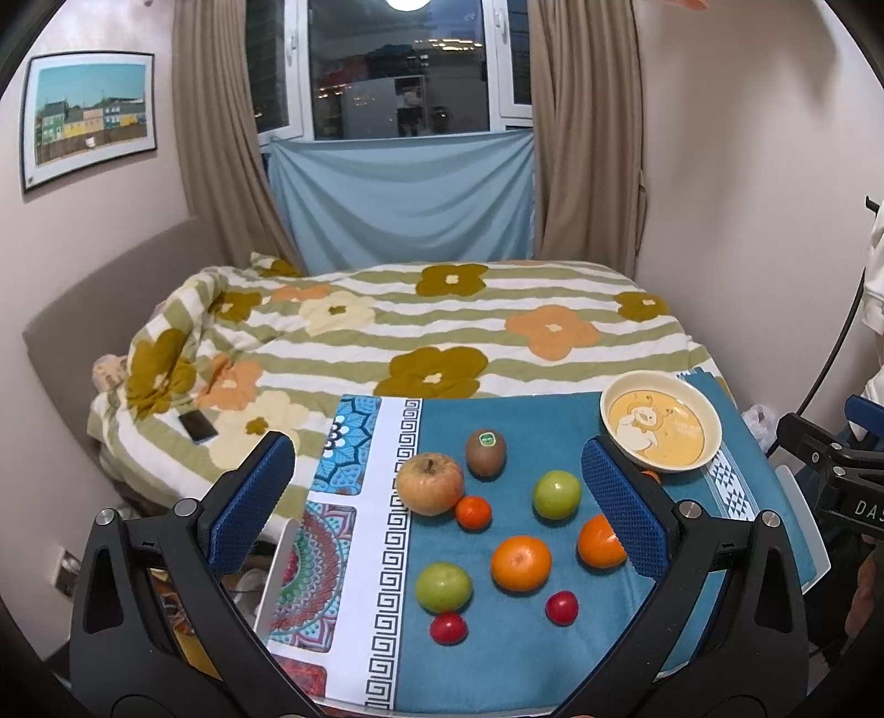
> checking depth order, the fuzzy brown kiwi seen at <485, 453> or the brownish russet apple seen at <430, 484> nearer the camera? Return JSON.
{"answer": "brownish russet apple"}
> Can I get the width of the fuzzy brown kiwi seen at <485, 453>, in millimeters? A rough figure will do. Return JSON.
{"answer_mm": 49}
